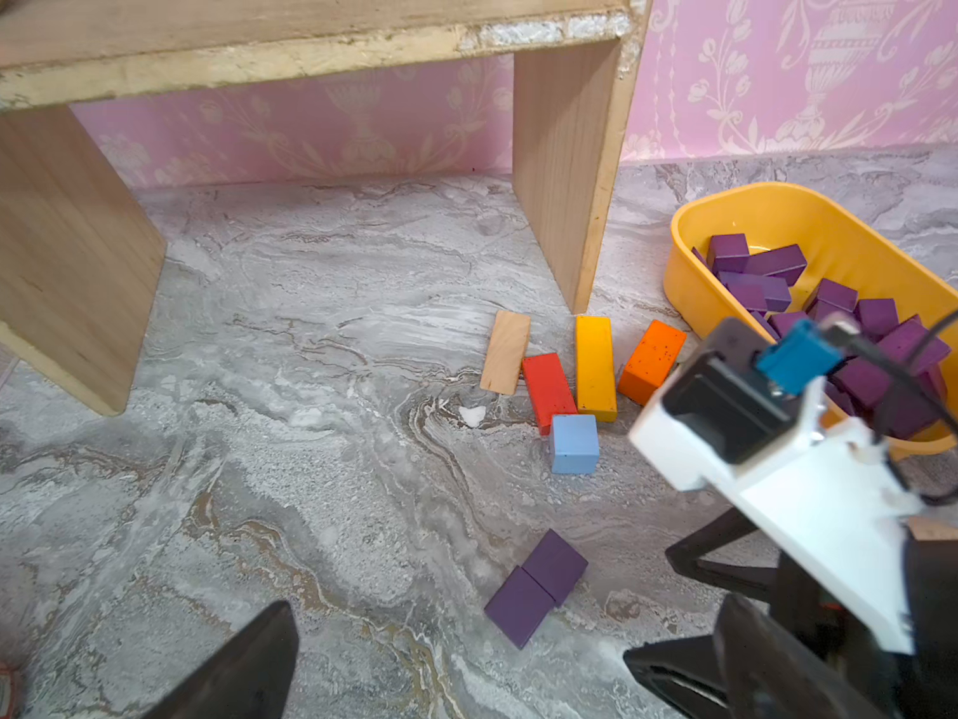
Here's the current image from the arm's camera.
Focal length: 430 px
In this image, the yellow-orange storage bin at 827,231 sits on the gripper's right.
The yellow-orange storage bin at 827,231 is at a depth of 15.2 inches.
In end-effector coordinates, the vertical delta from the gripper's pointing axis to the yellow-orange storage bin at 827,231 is 0.8 inches up.
